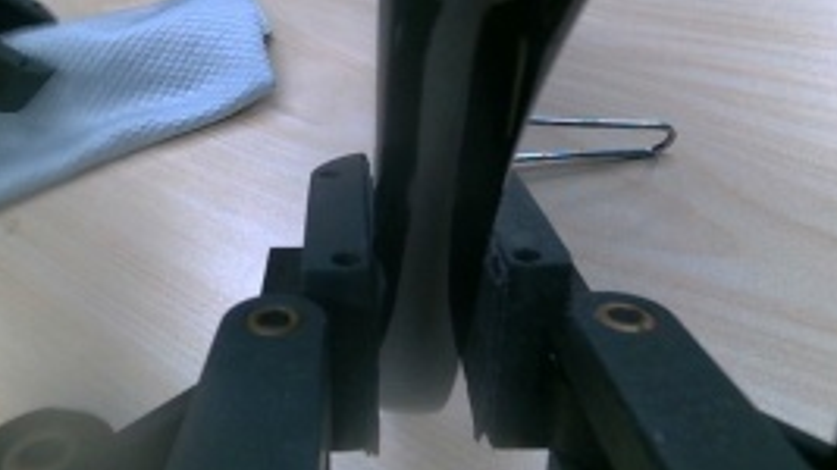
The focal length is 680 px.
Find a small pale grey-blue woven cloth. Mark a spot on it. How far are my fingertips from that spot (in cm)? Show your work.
Where the fingertips would meet: pixel (400, 211), depth: about 11.2 cm
Small pale grey-blue woven cloth: pixel (161, 64), depth: about 24.0 cm
Forward = object depth - fingertip depth = 24.0 - 11.2 = 12.8 cm
Right of the fingertips: about -7.4 cm
Down from the fingertips: about -4.4 cm
Total distance = sqrt(forward^2 + right^2 + down^2) = sqrt(12.8^2 + (-7.4)^2 + (-4.4)^2) = 15.4 cm
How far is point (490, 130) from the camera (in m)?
0.06
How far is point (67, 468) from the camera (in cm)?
5.5
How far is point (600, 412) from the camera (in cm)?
6.3
